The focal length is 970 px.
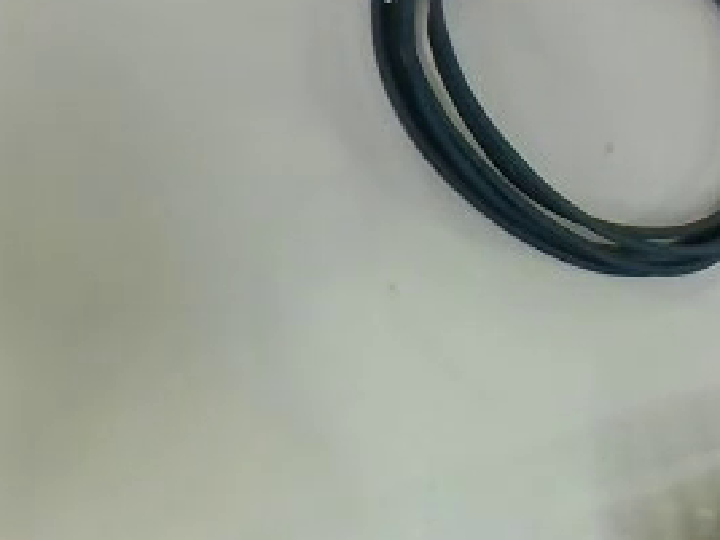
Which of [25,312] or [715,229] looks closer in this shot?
[25,312]

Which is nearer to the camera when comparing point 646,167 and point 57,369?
point 57,369

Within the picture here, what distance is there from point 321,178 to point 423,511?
12.1cm

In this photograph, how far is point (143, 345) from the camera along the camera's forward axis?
1.041 ft

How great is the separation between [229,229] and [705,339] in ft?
0.601

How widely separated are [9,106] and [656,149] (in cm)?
23.6

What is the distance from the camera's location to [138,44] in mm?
325

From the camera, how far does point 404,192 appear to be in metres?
0.339

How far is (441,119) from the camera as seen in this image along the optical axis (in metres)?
0.327

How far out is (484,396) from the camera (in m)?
0.338

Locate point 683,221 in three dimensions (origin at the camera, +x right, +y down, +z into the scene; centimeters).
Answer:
(12.4, -2.0, 35.9)

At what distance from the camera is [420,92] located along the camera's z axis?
327 mm

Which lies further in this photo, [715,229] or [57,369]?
[715,229]

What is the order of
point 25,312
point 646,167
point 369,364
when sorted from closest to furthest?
point 25,312, point 369,364, point 646,167

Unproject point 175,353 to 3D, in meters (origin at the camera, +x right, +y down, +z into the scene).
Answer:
(-0.061, 0.027, 0.319)

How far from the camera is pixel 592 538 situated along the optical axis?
0.343 metres

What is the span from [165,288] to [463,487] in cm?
12.4

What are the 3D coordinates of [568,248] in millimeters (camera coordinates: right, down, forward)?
(73, -8, 337)

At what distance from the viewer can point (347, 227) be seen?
0.334m

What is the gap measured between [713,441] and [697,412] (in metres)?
0.014

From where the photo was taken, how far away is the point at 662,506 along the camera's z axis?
34.9 centimetres

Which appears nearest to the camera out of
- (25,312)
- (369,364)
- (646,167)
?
(25,312)

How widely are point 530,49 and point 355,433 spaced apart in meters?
0.154
